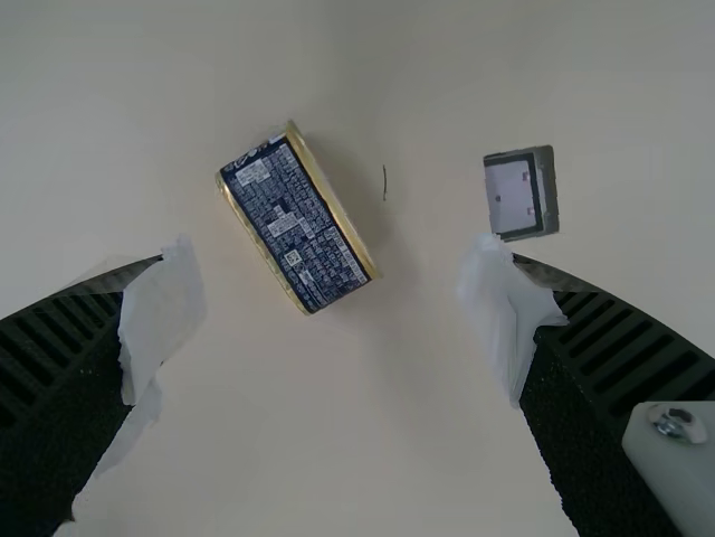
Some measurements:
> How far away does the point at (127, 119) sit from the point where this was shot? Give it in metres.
0.261
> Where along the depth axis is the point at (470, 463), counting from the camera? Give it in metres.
0.340
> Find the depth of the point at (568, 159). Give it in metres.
0.311
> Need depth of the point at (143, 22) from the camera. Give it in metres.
0.255
